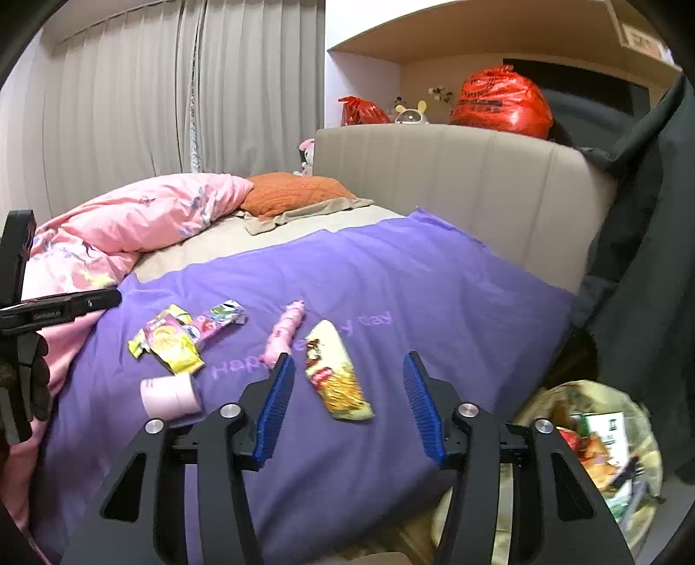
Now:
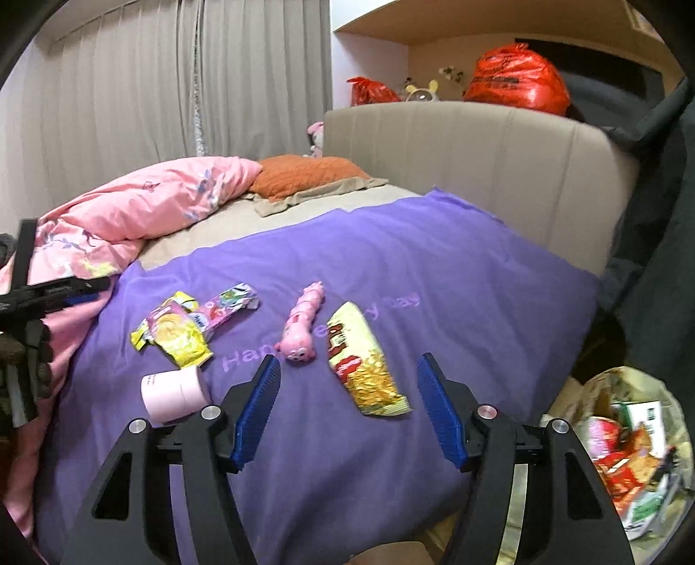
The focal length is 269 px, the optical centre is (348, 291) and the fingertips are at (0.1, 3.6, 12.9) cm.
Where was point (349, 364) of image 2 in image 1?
[323, 374]
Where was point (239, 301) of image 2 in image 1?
[228, 317]
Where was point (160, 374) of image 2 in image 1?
[157, 379]
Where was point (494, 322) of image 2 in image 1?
[460, 339]
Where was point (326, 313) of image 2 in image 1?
[306, 329]
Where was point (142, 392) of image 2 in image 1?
[141, 395]
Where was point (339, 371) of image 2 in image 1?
[313, 380]
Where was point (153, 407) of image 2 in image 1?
[151, 408]
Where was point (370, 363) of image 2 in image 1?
[341, 374]
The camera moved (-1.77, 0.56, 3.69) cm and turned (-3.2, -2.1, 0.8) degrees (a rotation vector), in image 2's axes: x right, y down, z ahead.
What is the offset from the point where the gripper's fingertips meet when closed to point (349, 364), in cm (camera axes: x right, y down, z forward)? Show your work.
In image 1: (323, 374)
Lens distortion: too large to triangulate
Estimated depth ≈ 25.5 cm
Right of the camera ≈ 0.1 cm
Down from the camera ≈ 7.1 cm
From the fingertips = (right, down, depth) - fingertips = (0.1, 7.1, 25.5) - (0.1, 3.6, 12.9) = (0.0, 3.5, 12.6) cm
Between the fingers? no
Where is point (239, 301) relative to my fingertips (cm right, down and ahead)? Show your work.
In image 1: (228, 317)
Lens distortion: small
Corrected for the turn = (228, 317) rotated by (3.2, 2.1, -0.8) degrees = (240, 303)
Shift in y = 303 - 301 = 2 px, too small to triangulate
Estimated depth ≈ 35.0 cm
Right of the camera ≈ -15.1 cm
Down from the camera ≈ 1.4 cm
From the fingertips = (right, down, depth) - fingertips = (-15.1, 1.4, 35.0) - (0.1, 3.6, 12.9) = (-15.2, -2.2, 22.1) cm
Between the fingers? no
